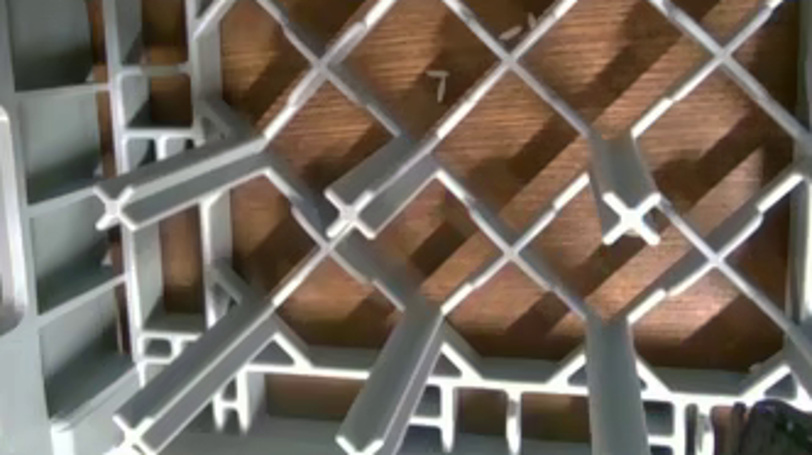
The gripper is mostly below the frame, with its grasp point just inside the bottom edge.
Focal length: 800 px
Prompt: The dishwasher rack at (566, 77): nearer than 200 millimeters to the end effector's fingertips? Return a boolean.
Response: true

